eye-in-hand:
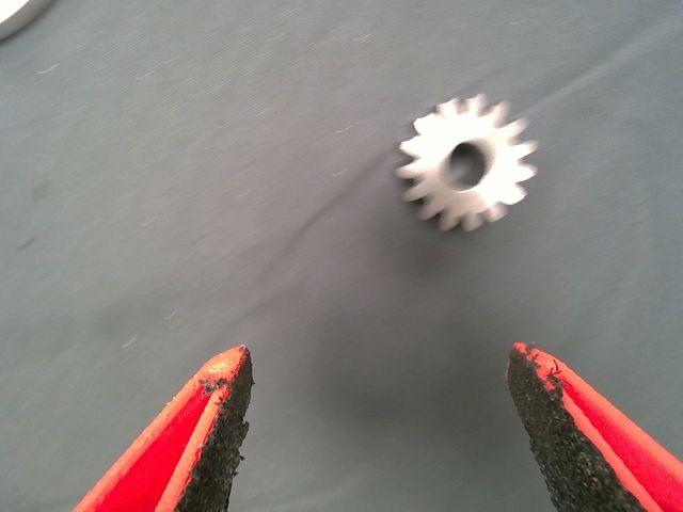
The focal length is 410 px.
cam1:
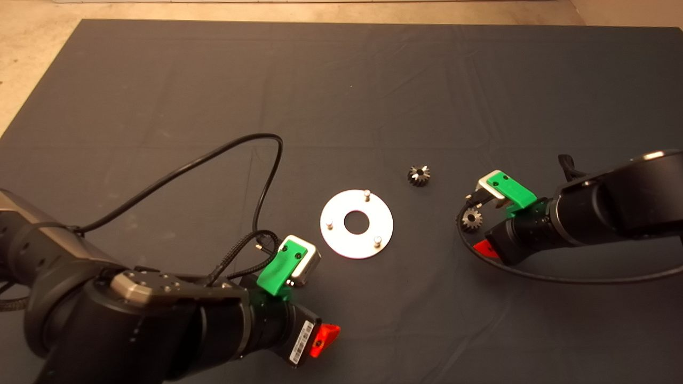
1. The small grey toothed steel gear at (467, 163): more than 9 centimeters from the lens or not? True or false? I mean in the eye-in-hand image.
true
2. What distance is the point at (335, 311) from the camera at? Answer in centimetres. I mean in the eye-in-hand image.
16.6 centimeters
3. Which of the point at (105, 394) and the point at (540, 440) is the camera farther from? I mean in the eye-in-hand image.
the point at (105, 394)
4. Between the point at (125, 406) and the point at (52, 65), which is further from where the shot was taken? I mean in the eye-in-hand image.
the point at (125, 406)
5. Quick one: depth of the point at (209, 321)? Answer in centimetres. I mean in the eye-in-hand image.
16.7 centimeters
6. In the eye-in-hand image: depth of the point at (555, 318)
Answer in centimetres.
16.7 centimeters
